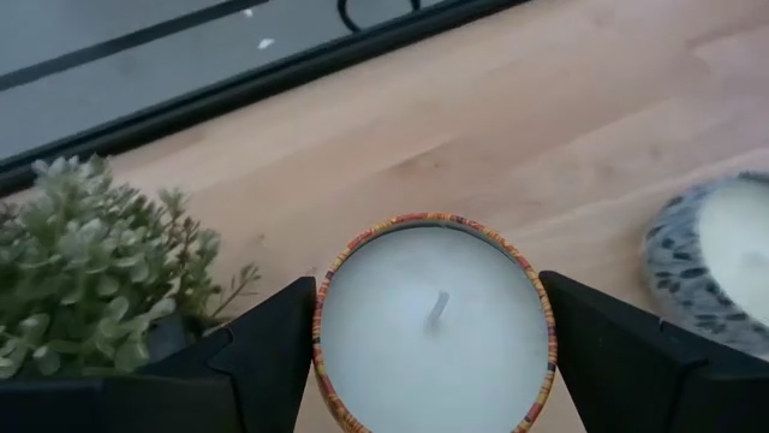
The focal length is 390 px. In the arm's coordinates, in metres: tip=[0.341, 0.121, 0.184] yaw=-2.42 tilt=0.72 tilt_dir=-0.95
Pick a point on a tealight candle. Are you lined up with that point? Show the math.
Tealight candle: pixel (434, 331)
Where the gripper would land, going straight down: (423, 288)
Gap right in the image ≈ 0.000 m
Gap up in the image ≈ -0.012 m
Image right, in the arm's axes = (cos(yaw), sin(yaw)) = (cos(-2.42), sin(-2.42)) = (-0.751, -0.661)
Image up, in the arm's axes = (-sin(yaw), cos(yaw)) = (0.661, -0.751)
Move = gap right · image right + gap up · image up = 0.000 · (-0.751, -0.661) + (-0.012) · (0.661, -0.751) = (-0.008, 0.009) m
Goal = tip + move = (0.341, 0.121) + (-0.008, 0.009) = (0.333, 0.130) m
Distance to move = √((-0.008)² + 0.009²) = 0.012 m
Lined up (within 0.02 m)? 0.012 < 0.02, so yes
